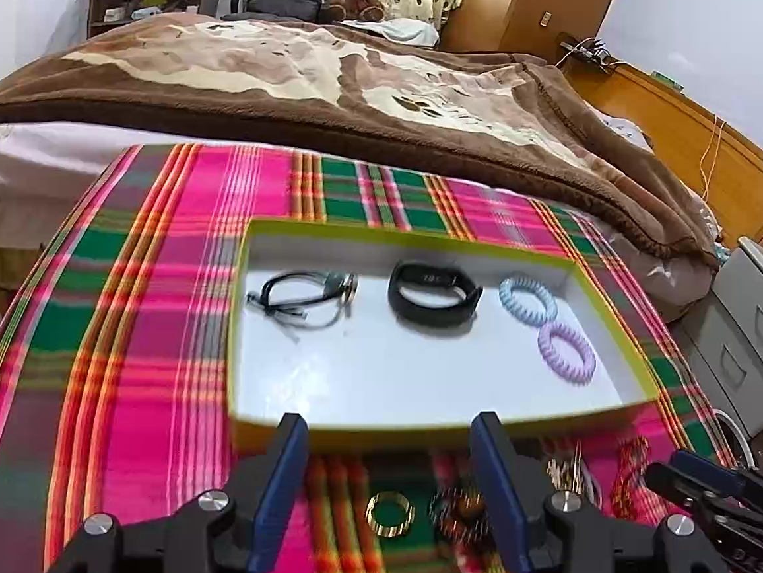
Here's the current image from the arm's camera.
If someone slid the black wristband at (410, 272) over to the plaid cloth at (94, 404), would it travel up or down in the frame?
Down.
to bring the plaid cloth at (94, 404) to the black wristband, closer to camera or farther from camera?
Farther.
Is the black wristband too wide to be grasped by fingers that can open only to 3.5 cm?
Yes.
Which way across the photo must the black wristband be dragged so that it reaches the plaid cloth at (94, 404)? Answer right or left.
Left.
